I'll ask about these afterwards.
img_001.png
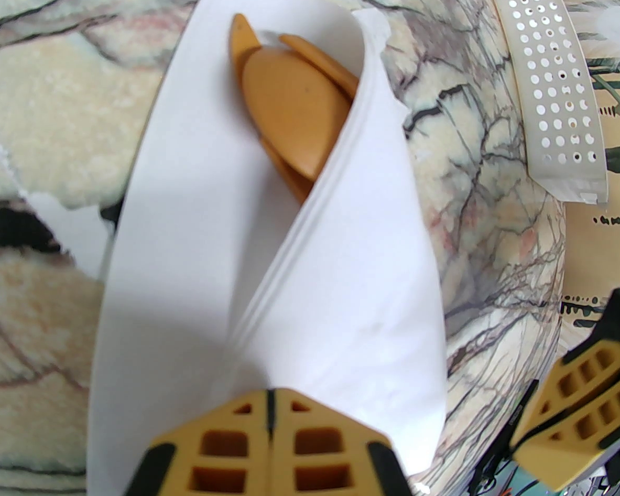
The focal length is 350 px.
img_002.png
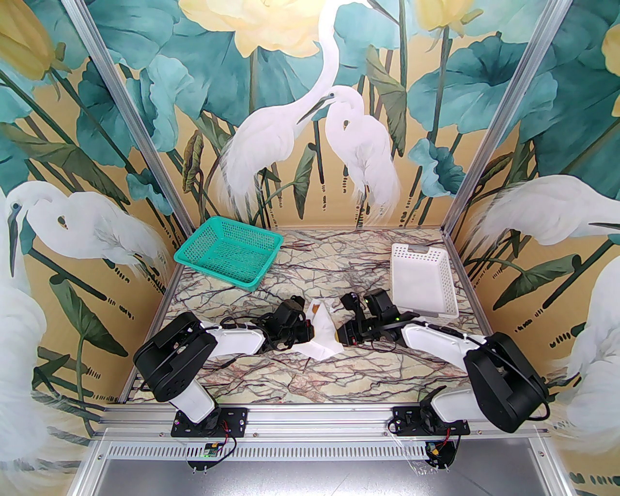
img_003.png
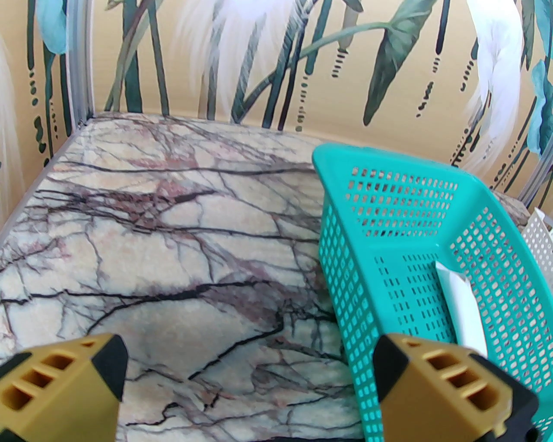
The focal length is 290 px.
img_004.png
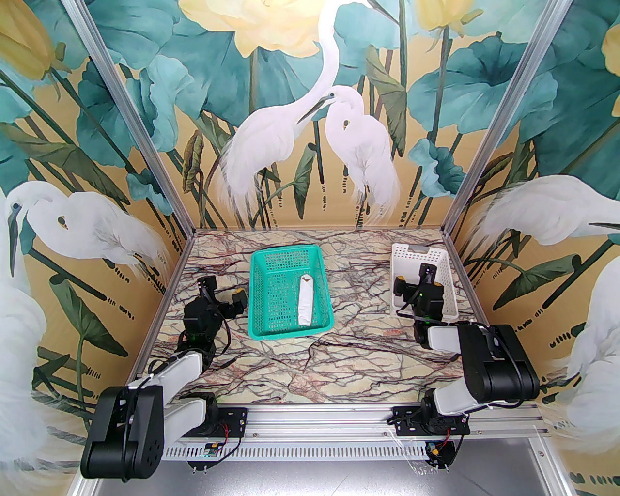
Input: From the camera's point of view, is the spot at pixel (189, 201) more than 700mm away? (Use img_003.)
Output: No.
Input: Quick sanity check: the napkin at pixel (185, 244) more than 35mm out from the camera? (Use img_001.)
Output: Yes.
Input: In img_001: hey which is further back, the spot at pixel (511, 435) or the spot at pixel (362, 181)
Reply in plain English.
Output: In terms of distance to the camera, between the spot at pixel (511, 435) and the spot at pixel (362, 181) the larger belongs to the spot at pixel (511, 435).
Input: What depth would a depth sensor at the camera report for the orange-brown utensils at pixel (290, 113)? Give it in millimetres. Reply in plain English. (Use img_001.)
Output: The camera depth at the orange-brown utensils at pixel (290, 113) is 75mm.
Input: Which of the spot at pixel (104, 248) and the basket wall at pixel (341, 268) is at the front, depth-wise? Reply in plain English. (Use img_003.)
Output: Weighing the spot at pixel (104, 248) against the basket wall at pixel (341, 268) for camera distance, the nearer is the basket wall at pixel (341, 268).
